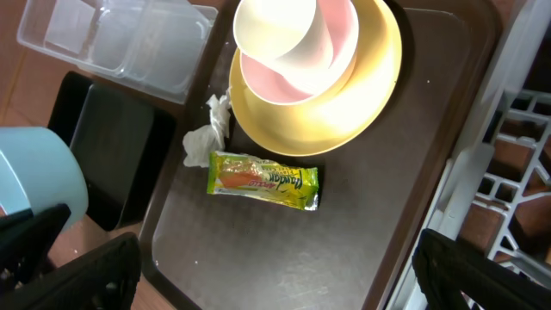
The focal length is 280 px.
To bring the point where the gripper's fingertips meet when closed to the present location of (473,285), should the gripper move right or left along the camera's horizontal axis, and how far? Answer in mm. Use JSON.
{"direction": "right", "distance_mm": 50}

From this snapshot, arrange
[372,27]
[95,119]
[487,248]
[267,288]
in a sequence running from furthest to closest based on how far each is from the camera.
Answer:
[95,119] > [267,288] > [372,27] > [487,248]

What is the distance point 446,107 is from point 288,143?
0.484 ft

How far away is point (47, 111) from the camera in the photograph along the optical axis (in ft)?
1.921

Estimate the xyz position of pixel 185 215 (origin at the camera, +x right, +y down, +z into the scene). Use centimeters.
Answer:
(-11.3, 8.0, 36.0)

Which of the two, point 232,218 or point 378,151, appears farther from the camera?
point 232,218

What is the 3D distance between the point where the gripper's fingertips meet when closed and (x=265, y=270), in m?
0.221

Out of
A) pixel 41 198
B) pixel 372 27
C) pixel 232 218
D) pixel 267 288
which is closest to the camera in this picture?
pixel 41 198

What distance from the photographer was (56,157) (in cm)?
24.5

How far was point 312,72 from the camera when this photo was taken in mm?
247

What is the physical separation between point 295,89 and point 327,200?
0.119 m

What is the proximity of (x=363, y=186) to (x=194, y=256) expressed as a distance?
224 millimetres

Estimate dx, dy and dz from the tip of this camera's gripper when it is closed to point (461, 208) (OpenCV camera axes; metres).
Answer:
(0.098, -0.006, 0.048)

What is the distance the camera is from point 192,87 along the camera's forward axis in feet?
1.215

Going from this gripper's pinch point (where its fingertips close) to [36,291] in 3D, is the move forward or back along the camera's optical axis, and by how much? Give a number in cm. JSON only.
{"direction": "back", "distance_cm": 3.6}

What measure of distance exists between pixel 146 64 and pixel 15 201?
0.195 metres

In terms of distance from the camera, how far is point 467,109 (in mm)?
224

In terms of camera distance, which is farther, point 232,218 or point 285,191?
point 232,218

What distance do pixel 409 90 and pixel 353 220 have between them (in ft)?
0.423

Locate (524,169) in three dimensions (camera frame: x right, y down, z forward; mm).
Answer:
(182, 11, 200)

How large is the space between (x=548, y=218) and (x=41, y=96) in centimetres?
83.4

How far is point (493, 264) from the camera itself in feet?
0.221

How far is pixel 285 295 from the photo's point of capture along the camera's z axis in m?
0.283

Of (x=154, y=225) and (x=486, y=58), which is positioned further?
(x=154, y=225)

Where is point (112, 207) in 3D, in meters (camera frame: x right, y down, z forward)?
(-0.249, 0.083, 0.431)

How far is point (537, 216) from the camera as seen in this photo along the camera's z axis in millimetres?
199

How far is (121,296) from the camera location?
0.085 meters
